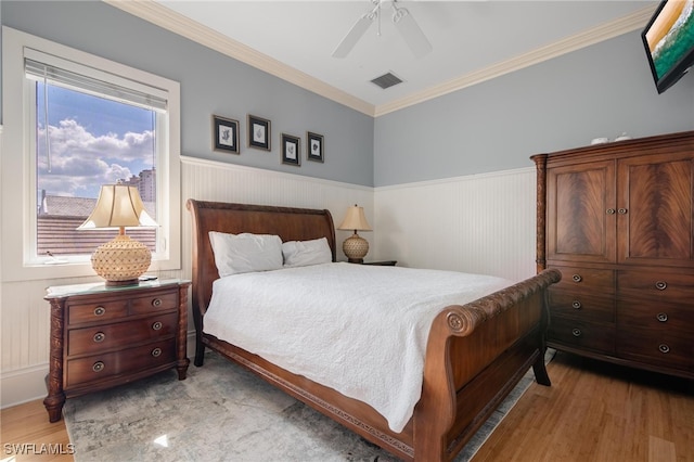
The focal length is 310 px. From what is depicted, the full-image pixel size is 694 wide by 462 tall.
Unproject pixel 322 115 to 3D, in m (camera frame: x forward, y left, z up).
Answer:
(4.07, 0.32, 1.50)

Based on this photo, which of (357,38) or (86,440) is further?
(357,38)

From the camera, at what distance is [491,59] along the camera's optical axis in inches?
134

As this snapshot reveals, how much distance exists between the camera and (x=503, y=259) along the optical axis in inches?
137

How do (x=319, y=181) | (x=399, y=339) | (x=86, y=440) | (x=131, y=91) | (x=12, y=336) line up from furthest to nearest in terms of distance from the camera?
1. (x=319, y=181)
2. (x=131, y=91)
3. (x=12, y=336)
4. (x=86, y=440)
5. (x=399, y=339)

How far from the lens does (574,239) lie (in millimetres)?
2609

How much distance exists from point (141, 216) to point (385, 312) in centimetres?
188

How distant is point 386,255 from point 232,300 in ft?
8.97

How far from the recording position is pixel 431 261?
4070 millimetres

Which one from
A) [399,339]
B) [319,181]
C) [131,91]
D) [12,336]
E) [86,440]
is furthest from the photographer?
[319,181]

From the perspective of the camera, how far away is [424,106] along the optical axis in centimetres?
416

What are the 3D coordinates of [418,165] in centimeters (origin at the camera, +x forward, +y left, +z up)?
(425, -96, 89)

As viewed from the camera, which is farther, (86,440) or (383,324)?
(86,440)

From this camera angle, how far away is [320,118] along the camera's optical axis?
4039 mm

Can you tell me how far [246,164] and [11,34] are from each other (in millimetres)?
1793

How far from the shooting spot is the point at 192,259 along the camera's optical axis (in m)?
2.79

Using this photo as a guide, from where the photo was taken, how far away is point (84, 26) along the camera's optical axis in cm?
231

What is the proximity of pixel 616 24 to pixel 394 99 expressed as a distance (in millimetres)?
2365

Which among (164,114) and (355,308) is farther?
(164,114)

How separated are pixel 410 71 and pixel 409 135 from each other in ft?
2.95

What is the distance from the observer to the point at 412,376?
47.8 inches

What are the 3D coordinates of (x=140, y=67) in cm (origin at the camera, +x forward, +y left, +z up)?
(260, 171, 135)

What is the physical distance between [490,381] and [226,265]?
2063 mm
